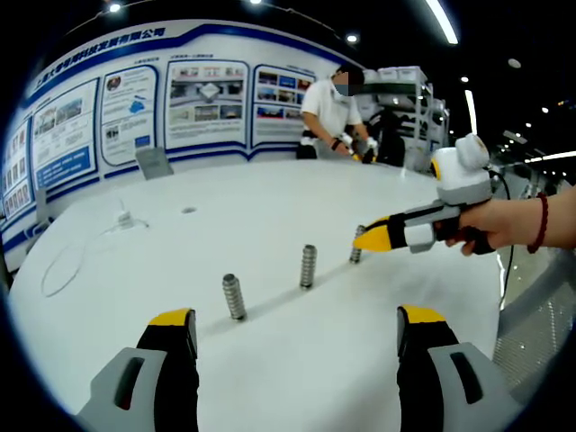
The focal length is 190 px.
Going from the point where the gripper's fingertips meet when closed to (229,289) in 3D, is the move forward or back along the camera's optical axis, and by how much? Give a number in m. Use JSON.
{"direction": "forward", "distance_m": 0.035}

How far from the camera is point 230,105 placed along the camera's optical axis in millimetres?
1804

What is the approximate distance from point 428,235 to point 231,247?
0.28 meters

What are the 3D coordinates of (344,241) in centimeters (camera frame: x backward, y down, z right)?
(-32.5, 3.6, 8.9)

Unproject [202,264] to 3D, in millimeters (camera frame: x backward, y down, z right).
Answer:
(-250, 63, -132)

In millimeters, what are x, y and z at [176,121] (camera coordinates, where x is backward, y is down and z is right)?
(-1533, -1039, -1225)

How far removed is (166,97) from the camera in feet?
4.39

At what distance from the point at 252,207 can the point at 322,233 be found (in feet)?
0.63

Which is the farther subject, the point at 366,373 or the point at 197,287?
the point at 197,287

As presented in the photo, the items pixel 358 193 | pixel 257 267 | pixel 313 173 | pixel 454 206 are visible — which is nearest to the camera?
pixel 454 206

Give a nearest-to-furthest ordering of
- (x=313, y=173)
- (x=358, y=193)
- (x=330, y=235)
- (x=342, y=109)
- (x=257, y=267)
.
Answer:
(x=257, y=267) < (x=330, y=235) < (x=358, y=193) < (x=313, y=173) < (x=342, y=109)

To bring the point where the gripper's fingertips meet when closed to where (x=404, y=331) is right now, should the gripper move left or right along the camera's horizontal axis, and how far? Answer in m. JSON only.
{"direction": "right", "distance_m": 0.052}

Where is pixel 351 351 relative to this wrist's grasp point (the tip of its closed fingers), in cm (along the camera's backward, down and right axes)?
(-2.7, 6.3, 5.1)

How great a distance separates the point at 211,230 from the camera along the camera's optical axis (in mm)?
339

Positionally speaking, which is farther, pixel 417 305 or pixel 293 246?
pixel 293 246

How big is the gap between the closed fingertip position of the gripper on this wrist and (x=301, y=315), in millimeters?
81

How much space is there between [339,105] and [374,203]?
3.833ft

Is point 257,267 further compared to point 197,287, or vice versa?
point 257,267

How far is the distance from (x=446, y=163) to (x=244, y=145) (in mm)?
2281

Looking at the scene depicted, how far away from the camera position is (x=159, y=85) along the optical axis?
1213 millimetres

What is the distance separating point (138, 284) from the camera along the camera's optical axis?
18.9 centimetres

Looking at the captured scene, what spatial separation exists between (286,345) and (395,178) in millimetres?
1033

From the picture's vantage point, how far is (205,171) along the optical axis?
34.41 inches

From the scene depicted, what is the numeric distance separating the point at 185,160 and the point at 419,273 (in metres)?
2.19

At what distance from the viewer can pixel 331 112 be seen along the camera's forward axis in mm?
1289

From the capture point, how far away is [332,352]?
0.469 feet

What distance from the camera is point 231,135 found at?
197.6 centimetres
